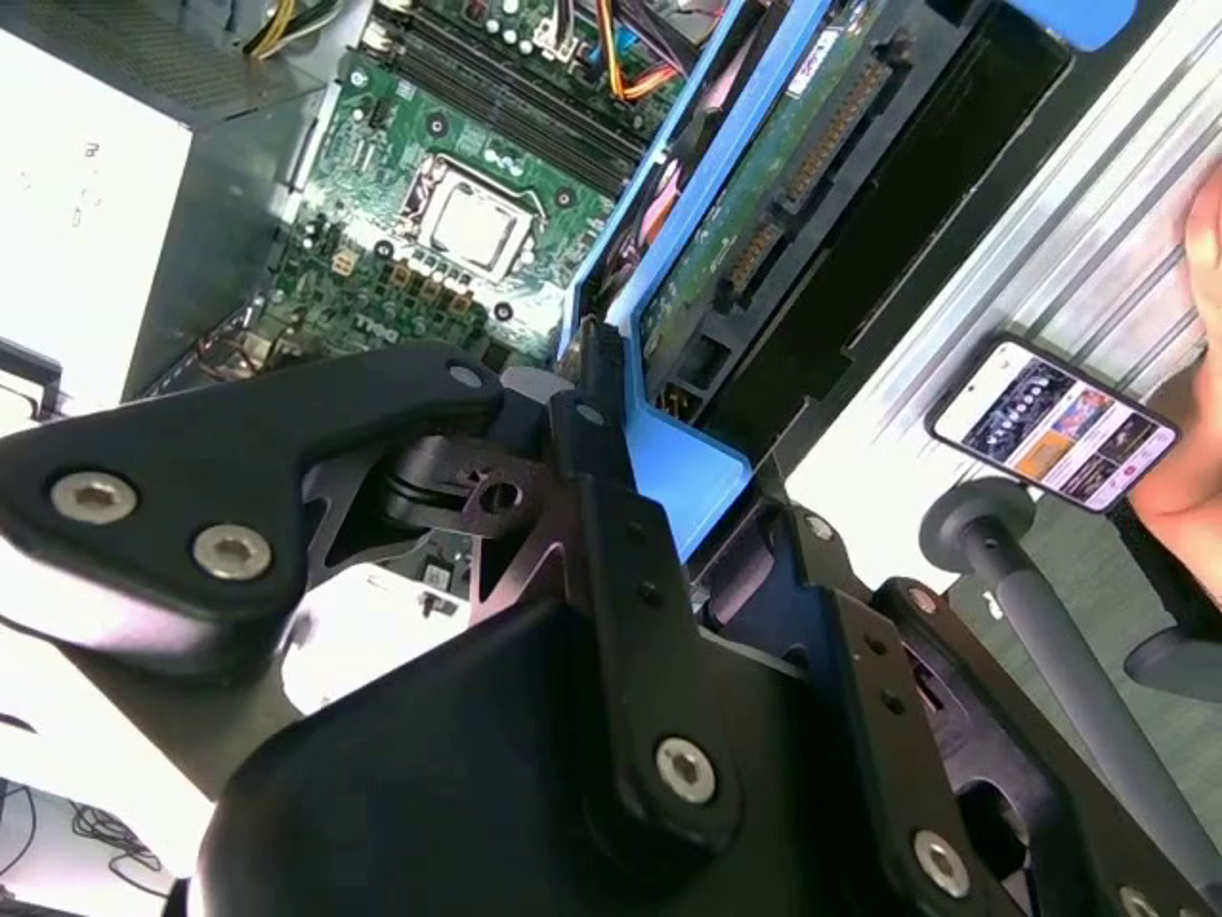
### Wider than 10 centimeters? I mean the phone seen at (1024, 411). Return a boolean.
False

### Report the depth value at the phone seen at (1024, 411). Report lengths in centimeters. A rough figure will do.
48 centimeters.

